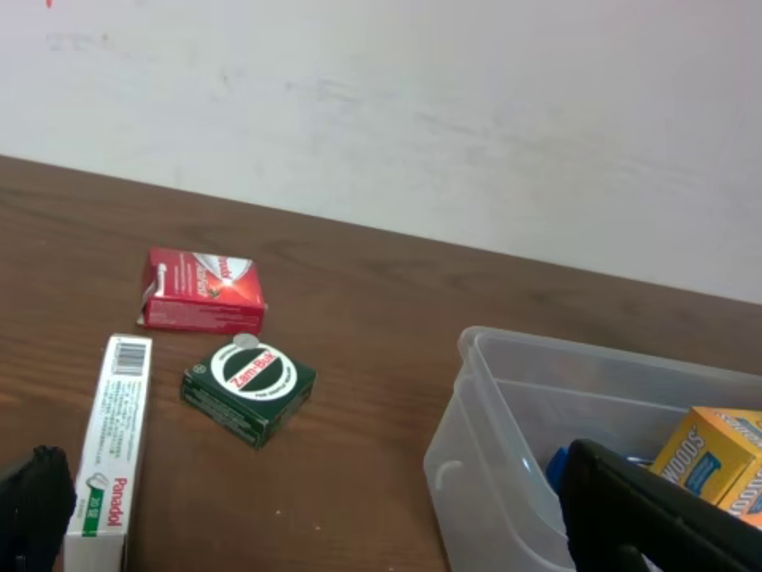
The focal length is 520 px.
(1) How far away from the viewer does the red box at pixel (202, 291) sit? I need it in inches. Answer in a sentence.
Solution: The distance from the camera to the red box at pixel (202, 291) is 15.1 in.
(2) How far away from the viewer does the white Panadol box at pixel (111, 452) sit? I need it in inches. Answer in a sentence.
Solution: The distance from the camera to the white Panadol box at pixel (111, 452) is 8.9 in.
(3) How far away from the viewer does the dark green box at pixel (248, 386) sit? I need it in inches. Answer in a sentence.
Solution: The distance from the camera to the dark green box at pixel (248, 386) is 12.6 in.
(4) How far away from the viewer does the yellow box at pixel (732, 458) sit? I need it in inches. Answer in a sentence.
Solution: The distance from the camera to the yellow box at pixel (732, 458) is 11.2 in.
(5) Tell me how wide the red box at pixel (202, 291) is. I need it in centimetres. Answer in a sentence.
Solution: From the image, the width of the red box at pixel (202, 291) is estimated at 8.6 cm.
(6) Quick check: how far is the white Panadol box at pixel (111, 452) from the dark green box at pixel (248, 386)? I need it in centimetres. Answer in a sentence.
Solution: Measured in 3D, the distance from the white Panadol box at pixel (111, 452) to the dark green box at pixel (248, 386) is 10.6 cm.
